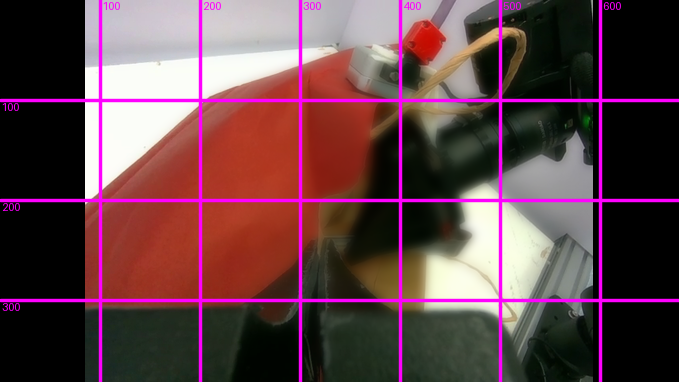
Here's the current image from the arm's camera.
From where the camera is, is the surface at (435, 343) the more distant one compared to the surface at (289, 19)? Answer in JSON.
{"result": false}
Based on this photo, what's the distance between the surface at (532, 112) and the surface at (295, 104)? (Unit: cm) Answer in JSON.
{"result_cm": 17.2}
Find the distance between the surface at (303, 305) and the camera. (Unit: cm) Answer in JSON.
{"result_cm": 7.6}
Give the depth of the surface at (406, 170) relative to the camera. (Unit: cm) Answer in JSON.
{"result_cm": 22.0}
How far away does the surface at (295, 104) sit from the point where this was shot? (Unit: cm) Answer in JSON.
{"result_cm": 19.7}
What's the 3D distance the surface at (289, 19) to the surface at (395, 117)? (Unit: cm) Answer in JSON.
{"result_cm": 61.9}
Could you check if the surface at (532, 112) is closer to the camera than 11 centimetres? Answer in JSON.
{"result": false}
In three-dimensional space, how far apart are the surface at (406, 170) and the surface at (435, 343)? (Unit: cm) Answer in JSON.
{"result_cm": 19.4}
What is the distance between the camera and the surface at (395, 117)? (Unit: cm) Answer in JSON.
{"result_cm": 19.9}
